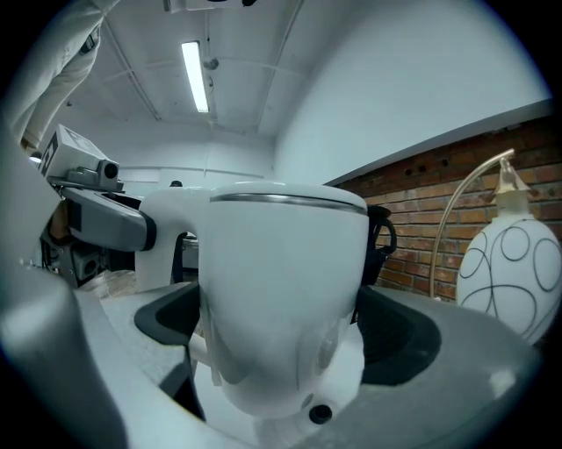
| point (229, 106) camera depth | 200.2 centimeters. |
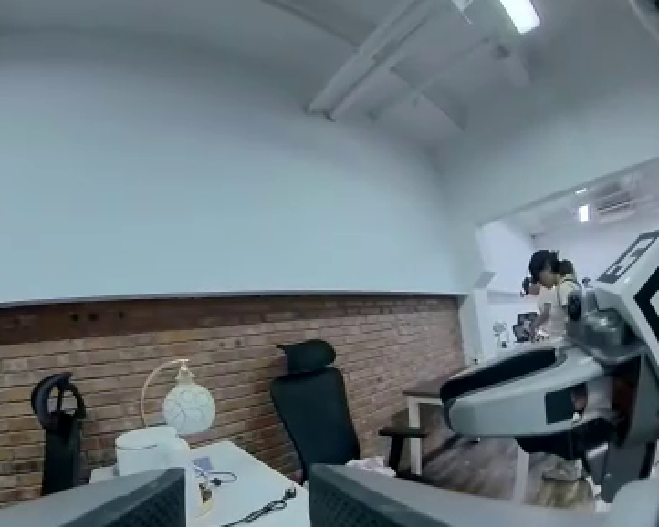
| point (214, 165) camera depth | 132.2 centimeters. |
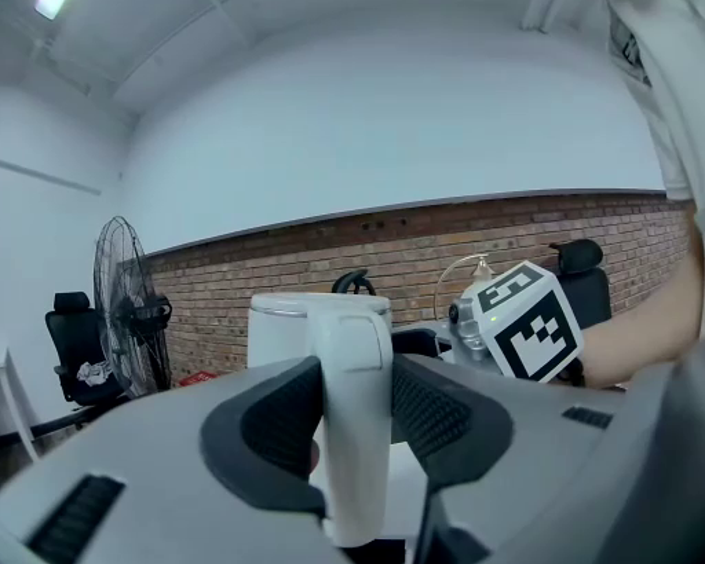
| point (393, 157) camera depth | 83.2 centimeters. |
